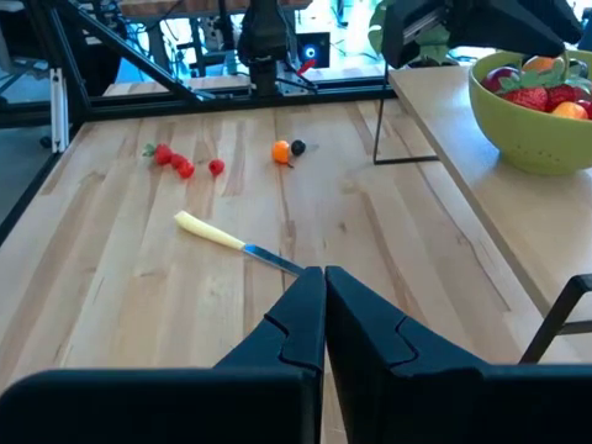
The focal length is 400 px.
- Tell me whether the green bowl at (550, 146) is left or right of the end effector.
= right
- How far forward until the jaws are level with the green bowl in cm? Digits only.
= 19.9
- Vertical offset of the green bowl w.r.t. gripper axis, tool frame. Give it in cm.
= 0.4 up
